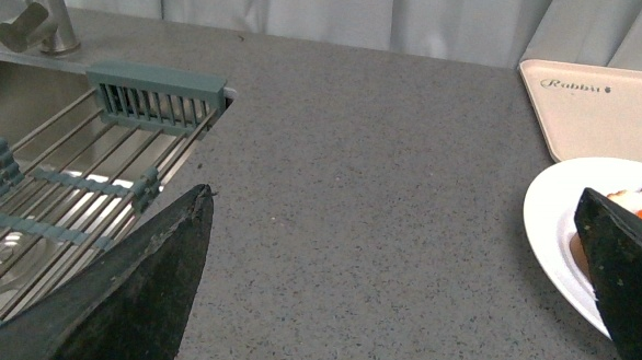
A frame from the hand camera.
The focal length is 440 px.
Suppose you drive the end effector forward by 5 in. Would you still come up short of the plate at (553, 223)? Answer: Yes.
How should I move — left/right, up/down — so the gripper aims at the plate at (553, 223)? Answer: 6.6 in right; 8.0 in down.
